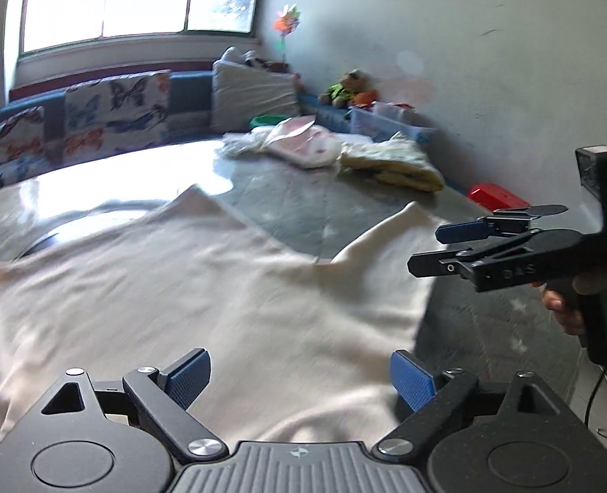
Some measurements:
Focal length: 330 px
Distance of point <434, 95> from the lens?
5.2 feet
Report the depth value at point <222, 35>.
7.7 feet
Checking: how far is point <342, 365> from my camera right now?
0.7 feet
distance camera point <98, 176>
1.4 feet
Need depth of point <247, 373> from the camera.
0.6 feet
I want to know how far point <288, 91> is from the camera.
6.6 feet
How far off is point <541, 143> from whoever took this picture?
4.0 feet
